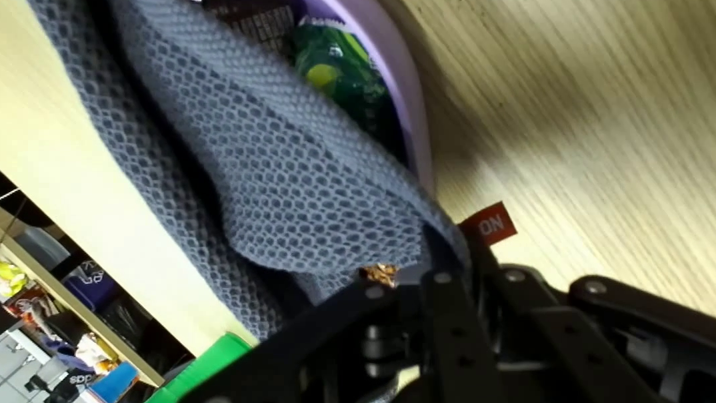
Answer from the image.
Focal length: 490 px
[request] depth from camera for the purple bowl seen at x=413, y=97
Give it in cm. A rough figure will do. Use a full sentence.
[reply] The camera sees the purple bowl seen at x=413, y=97 at a depth of 17 centimeters.
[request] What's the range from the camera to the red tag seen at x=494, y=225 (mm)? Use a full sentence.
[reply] From where the picture was taken, the red tag seen at x=494, y=225 is about 165 millimeters away.
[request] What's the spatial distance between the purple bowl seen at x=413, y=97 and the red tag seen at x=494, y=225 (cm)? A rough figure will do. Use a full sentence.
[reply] A straight line from the purple bowl seen at x=413, y=97 to the red tag seen at x=494, y=225 would be 5 centimeters long.
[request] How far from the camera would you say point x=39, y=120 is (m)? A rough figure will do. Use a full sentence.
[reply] Seen from the camera, point x=39, y=120 lies at a depth of 0.46 meters.
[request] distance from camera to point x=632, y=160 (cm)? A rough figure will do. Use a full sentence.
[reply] Point x=632, y=160 has a depth from the camera of 16 centimeters.
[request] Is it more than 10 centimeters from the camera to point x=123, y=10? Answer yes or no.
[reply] Yes
